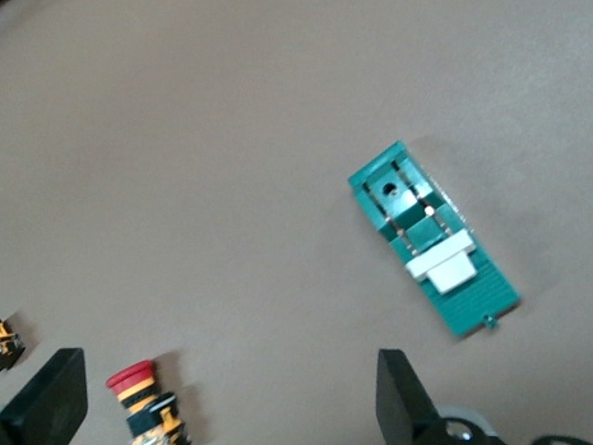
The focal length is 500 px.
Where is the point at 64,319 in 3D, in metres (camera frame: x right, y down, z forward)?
(-0.215, 0.090, 0.451)

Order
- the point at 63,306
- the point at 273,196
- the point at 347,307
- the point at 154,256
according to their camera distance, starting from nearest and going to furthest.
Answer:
the point at 347,307 < the point at 273,196 < the point at 154,256 < the point at 63,306

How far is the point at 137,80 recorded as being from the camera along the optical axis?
43.4 centimetres

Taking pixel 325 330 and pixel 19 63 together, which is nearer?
pixel 325 330

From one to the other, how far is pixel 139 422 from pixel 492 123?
1.090 ft

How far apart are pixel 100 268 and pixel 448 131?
1.030 ft

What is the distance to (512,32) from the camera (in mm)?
317

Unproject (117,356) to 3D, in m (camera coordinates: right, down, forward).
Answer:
(-0.154, 0.115, 0.423)

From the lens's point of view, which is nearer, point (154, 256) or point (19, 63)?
point (154, 256)

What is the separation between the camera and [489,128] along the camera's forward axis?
0.32 m

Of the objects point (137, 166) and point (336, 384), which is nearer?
point (336, 384)

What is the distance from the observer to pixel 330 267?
0.35 m

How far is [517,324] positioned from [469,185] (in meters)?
0.09

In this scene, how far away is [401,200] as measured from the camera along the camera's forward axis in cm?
29.2

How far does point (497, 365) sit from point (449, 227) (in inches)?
3.58

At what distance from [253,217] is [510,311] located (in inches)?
7.41

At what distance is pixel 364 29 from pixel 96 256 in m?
0.30

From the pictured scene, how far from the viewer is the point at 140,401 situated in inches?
15.07

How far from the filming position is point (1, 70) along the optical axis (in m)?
0.51

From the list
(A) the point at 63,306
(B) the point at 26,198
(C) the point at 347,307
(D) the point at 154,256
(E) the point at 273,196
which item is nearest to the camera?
(C) the point at 347,307

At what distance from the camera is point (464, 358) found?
318 millimetres

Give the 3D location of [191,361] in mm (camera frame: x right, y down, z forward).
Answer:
(-83, 110, 394)

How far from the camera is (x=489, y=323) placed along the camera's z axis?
290 mm
